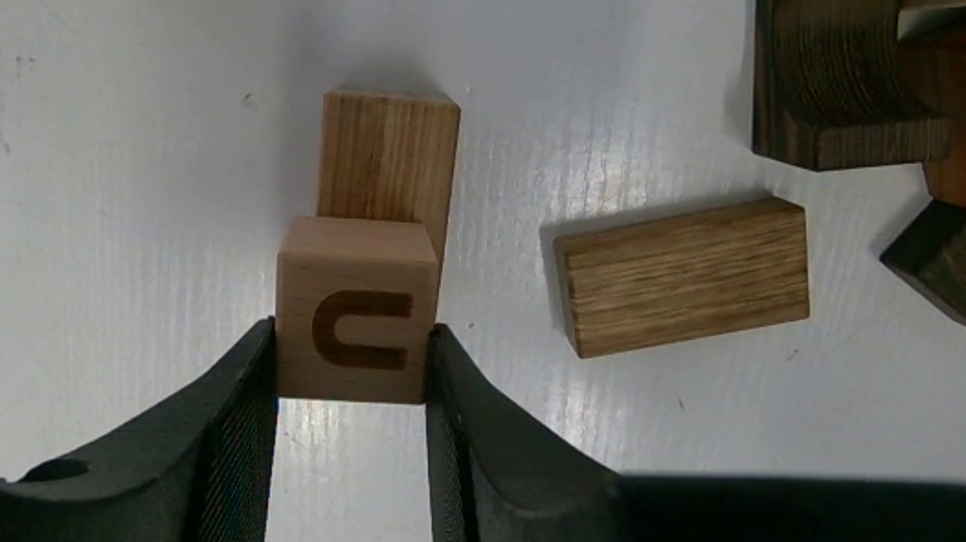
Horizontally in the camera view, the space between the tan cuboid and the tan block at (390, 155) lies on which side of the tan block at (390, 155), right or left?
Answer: right
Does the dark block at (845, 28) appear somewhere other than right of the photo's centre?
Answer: no
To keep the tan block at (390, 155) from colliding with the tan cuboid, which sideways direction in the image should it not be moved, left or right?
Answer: right
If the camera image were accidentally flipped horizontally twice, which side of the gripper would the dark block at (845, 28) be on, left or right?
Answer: right
